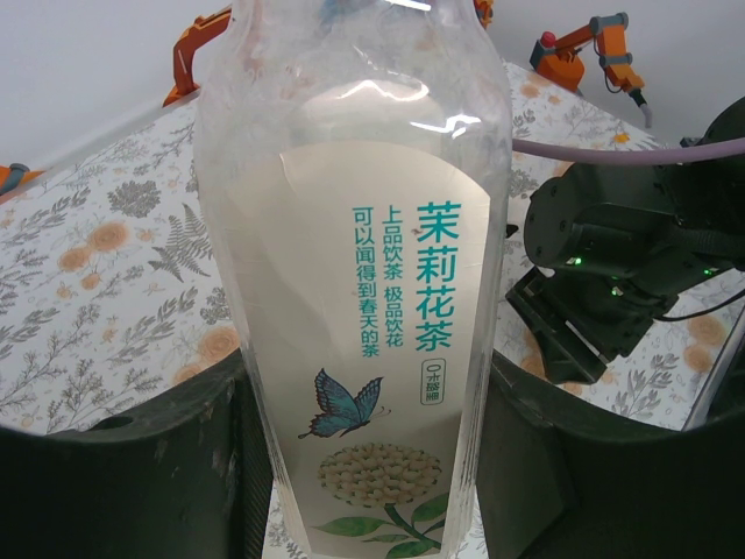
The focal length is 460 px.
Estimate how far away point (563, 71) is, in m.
0.748
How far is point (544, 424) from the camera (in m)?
0.075
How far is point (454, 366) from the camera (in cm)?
9.5
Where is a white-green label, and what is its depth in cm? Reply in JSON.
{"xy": [355, 238], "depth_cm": 7.8}
